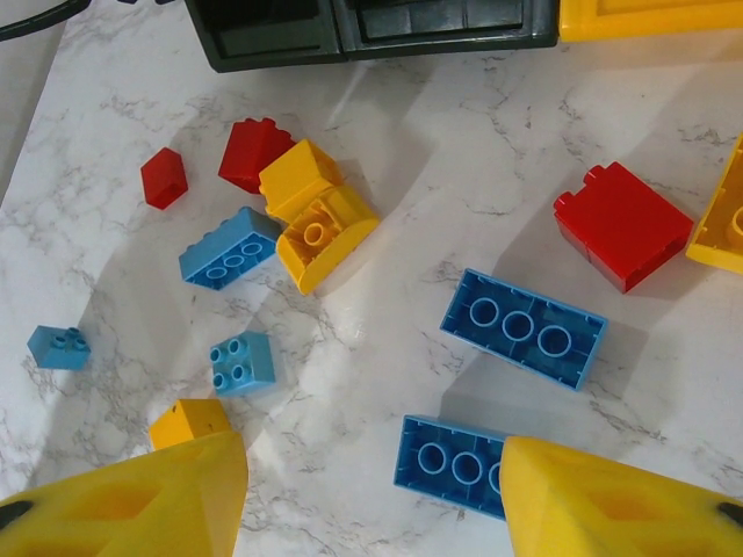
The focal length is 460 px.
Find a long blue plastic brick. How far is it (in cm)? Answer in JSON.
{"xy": [459, 465], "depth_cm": 19.6}
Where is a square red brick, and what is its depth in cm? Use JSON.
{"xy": [621, 224], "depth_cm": 17.7}
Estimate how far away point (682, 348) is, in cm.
18.4
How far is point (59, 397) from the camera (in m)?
0.381
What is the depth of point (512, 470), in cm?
8.6
